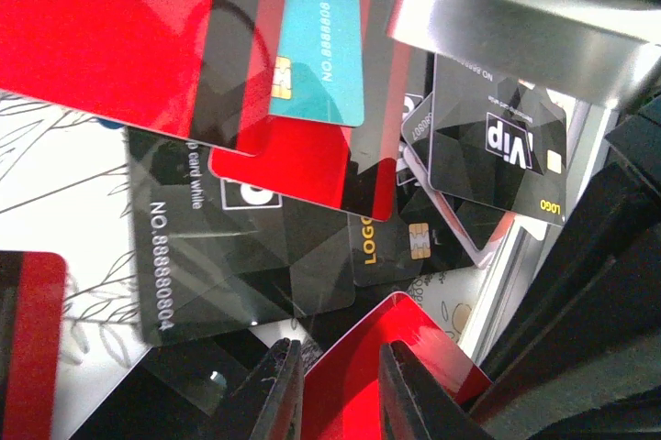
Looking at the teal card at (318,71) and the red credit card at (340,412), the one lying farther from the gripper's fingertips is the teal card.
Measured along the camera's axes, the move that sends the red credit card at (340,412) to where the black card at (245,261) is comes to 0.022 metres to the left, 0.039 metres up and 0.006 metres back.
